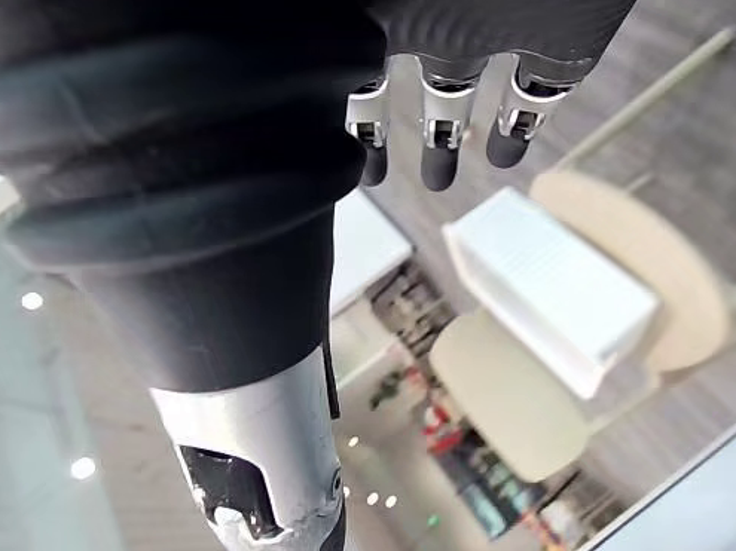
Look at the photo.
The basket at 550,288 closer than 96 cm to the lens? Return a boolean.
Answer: True
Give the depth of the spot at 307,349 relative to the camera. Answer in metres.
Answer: 0.070
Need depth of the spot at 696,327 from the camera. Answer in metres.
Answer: 0.599
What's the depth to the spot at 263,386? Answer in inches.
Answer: 2.6
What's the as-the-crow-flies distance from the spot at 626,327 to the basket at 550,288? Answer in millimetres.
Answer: 120
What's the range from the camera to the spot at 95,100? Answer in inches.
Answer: 1.9
